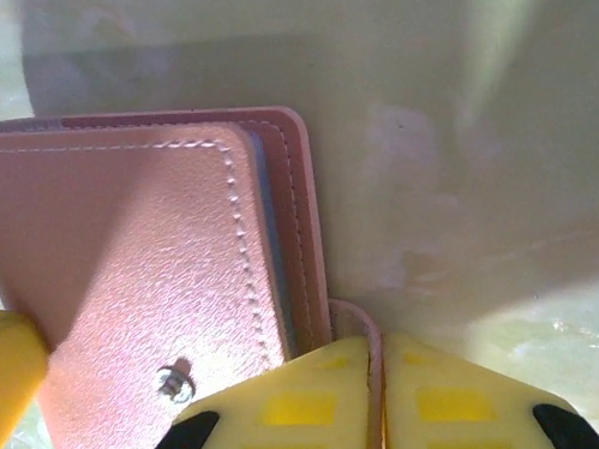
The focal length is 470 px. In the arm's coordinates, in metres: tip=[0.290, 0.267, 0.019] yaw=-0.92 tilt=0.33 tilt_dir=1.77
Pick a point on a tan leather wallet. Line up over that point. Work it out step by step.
Tan leather wallet: pixel (154, 239)
Spot straight below the gripper: (384, 339)
Gap right in the image ≈ -0.037 m
Gap up in the image ≈ 0.028 m
Image right, in the arm's axes = (cos(yaw), sin(yaw)) = (cos(-0.92), sin(-0.92)) = (0.606, -0.796)
Image up, in the arm's axes = (-sin(yaw), cos(yaw)) = (0.796, 0.606)
Move = gap right · image right + gap up · image up = -0.037 · (0.606, -0.796) + 0.028 · (0.796, 0.606) = (0.000, 0.046) m
Target = tip + move = (0.290, 0.267) + (0.000, 0.046) = (0.290, 0.313) m
Length of the move = √(0.000² + 0.046²) = 0.046 m
Lined up to begin with (within 0.02 m)? 0.046 ≥ 0.02, so no
